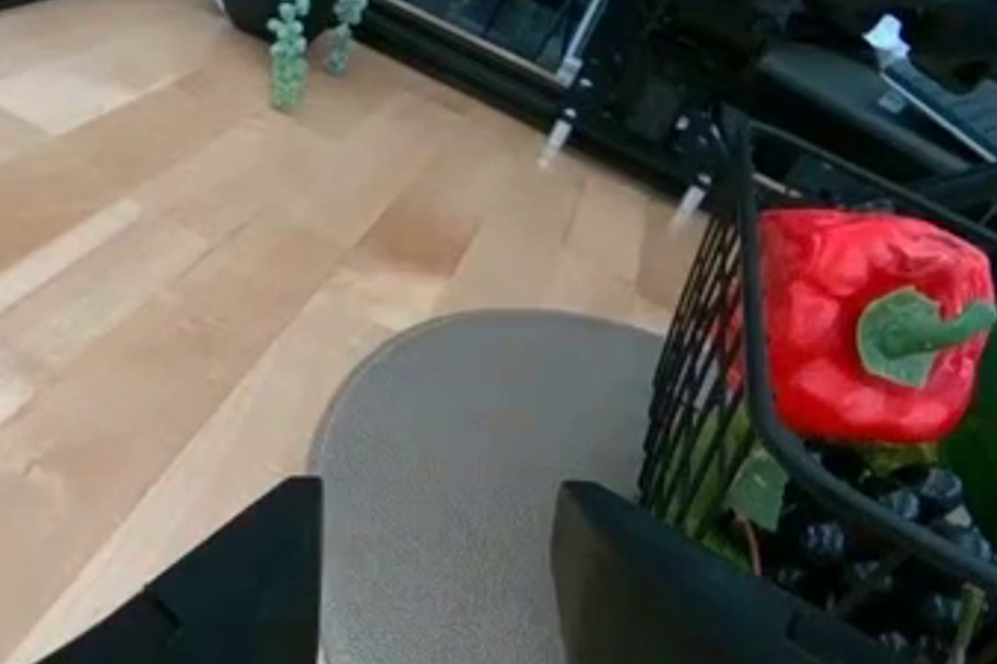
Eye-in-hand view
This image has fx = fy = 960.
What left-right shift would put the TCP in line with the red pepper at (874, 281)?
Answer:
Close to 13.9 centimeters to the right.
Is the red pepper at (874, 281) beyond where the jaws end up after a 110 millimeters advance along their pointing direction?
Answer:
Yes.
